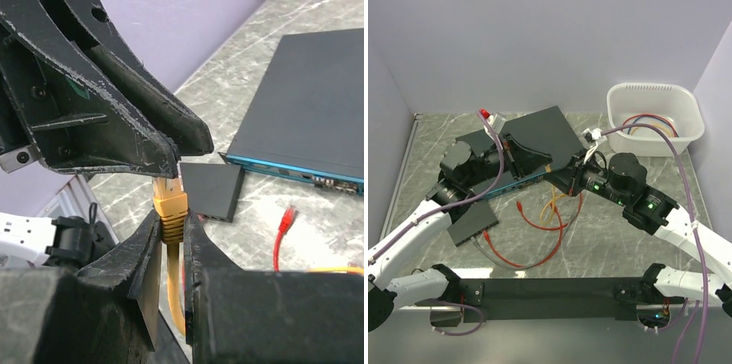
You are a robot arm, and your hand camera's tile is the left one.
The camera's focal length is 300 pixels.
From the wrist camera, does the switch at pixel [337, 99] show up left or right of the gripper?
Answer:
Right.
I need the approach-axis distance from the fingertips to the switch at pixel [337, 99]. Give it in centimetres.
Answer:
About 31.7 cm.
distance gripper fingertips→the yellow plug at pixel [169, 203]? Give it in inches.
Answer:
About 0.8 in.
